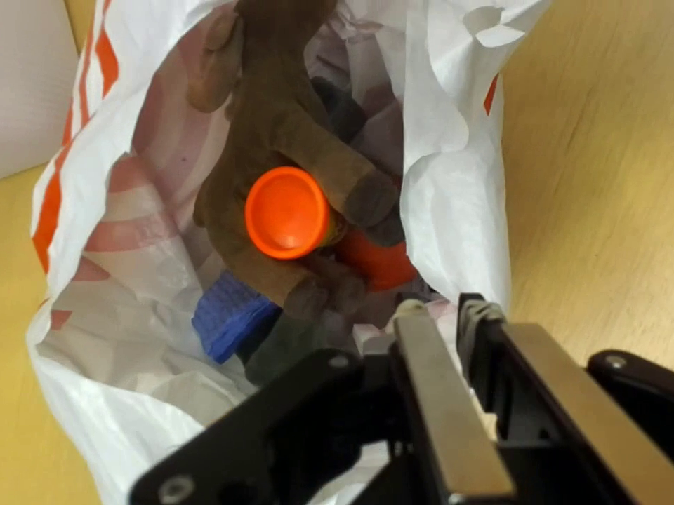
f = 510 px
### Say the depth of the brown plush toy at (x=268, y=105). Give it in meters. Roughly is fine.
0.28 meters

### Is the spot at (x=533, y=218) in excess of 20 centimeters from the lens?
Yep

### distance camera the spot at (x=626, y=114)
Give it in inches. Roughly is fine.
13 inches

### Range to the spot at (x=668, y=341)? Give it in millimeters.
340 millimeters

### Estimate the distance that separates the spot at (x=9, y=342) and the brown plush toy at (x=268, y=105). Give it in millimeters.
385 millimeters

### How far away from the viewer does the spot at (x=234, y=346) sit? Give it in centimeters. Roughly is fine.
35 centimeters

